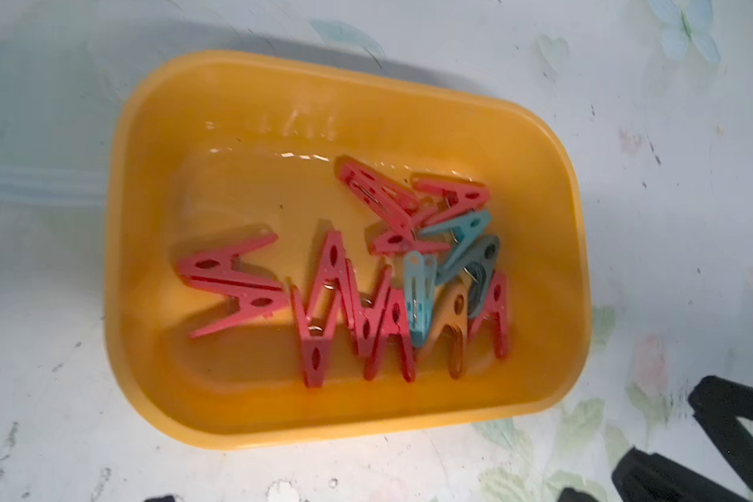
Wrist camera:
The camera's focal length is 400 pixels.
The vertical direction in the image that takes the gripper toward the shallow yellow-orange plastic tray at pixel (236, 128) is up.
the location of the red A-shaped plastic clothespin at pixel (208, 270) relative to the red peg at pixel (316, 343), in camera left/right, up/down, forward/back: 57mm to the left, 40mm up and 14mm back
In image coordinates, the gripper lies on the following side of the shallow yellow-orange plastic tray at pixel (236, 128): right.
